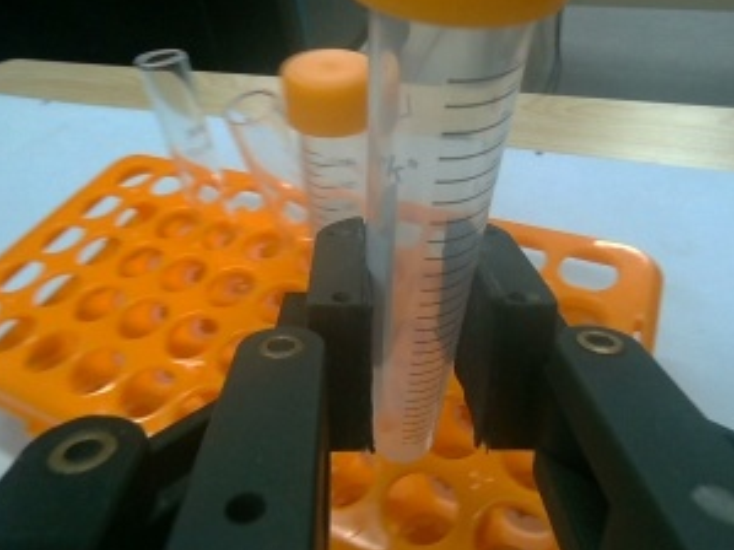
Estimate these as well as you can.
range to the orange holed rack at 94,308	19.6 centimeters
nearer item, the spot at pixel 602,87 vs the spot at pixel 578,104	the spot at pixel 578,104
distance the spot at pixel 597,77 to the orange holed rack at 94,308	171.6 centimeters
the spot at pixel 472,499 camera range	13.0 centimeters
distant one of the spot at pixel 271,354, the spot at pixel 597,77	the spot at pixel 597,77
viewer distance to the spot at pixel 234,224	21.4 centimeters
